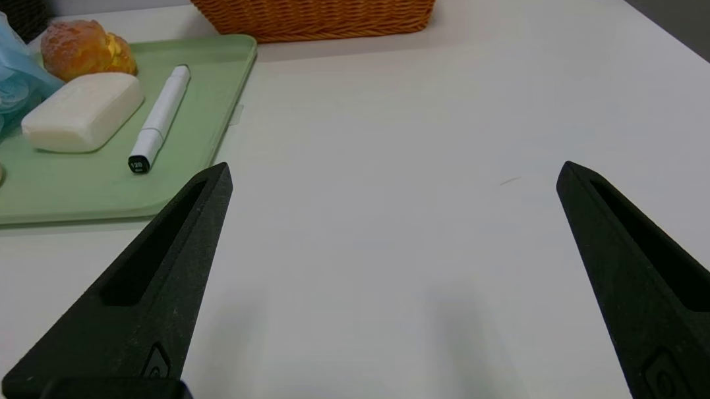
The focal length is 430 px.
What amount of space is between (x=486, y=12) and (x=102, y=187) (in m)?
0.42

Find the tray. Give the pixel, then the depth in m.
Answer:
(95, 184), 0.300 m

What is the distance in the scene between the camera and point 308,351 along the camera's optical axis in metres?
0.20

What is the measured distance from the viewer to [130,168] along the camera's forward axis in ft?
0.97

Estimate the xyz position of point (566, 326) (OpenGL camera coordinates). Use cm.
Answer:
(9.6, -5.8, -19.4)

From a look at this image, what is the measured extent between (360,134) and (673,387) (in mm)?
266

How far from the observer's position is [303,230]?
25.2 centimetres

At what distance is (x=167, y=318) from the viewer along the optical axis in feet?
0.26

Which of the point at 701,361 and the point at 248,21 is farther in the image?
the point at 248,21

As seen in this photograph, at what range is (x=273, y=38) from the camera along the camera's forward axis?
45.6cm

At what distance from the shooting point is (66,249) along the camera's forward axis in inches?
10.13

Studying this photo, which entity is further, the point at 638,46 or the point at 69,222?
the point at 638,46

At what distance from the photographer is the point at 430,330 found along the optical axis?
19.9cm

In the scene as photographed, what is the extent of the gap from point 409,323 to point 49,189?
0.27 meters

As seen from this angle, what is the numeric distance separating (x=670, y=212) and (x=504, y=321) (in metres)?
0.12

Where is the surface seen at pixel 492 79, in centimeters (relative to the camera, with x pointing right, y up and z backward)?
(11.7, 10.3, -36.3)

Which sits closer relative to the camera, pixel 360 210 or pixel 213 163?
pixel 360 210

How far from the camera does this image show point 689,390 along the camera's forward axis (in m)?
0.07
